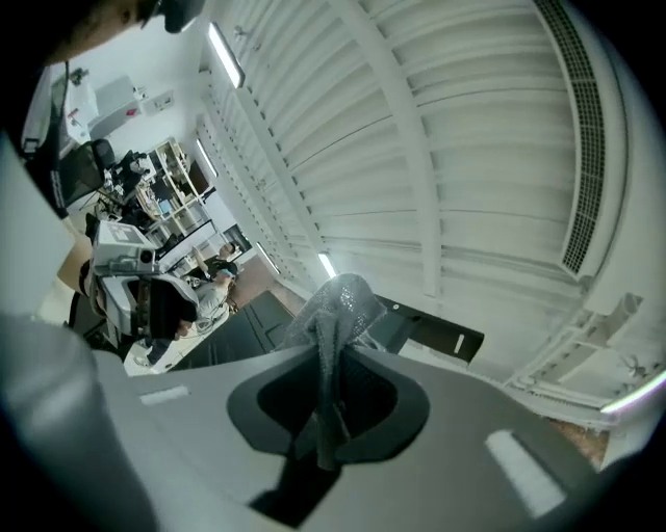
foreground pick, the cloth at (338, 312) vs the dark panel at (234, 330): the cloth
range to the spot at (399, 140): 0.90 meters
distance the cloth at (338, 312) to the dark panel at (234, 330): 0.57 meters
depth to the spot at (247, 165): 2.69 meters
the spot at (406, 284) distance from viewpoint: 1.79 meters
